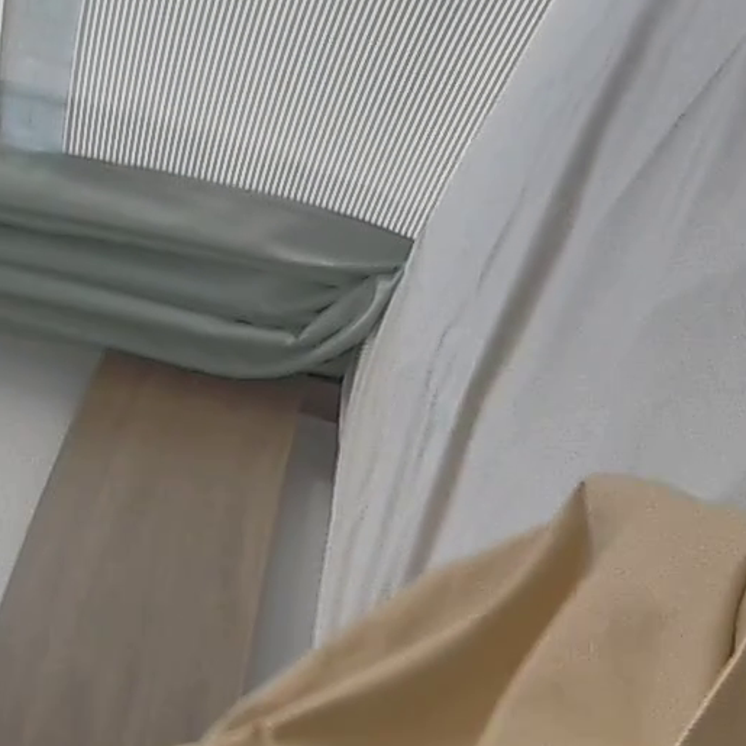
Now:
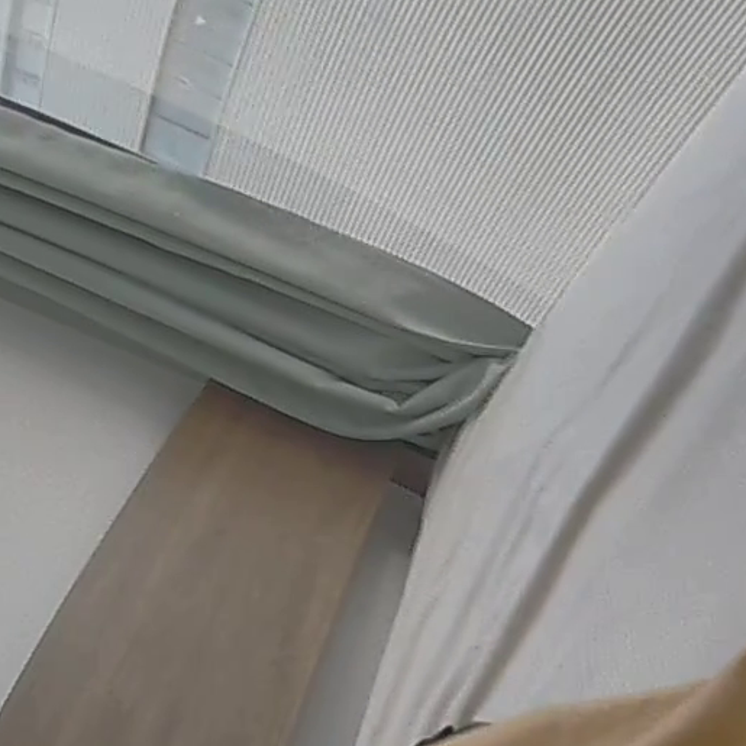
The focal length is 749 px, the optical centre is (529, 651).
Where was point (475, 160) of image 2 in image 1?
[332, 82]
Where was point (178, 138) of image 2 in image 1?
[33, 112]
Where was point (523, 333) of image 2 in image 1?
[405, 246]
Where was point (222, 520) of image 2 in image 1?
[144, 480]
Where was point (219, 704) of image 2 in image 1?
[174, 657]
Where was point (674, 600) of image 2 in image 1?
[557, 467]
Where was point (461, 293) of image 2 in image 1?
[338, 217]
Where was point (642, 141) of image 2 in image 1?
[494, 37]
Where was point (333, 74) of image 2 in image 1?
[177, 23]
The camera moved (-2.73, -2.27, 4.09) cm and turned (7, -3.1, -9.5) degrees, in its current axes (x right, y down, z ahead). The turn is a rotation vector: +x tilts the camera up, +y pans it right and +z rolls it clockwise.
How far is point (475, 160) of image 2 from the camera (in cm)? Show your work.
In image 1: (332, 82)
Lens distortion: too large to triangulate
Depth ≈ 110.9 cm
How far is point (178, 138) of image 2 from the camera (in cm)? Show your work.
In image 1: (33, 112)
Lens distortion: too large to triangulate
Depth ≈ 111.1 cm
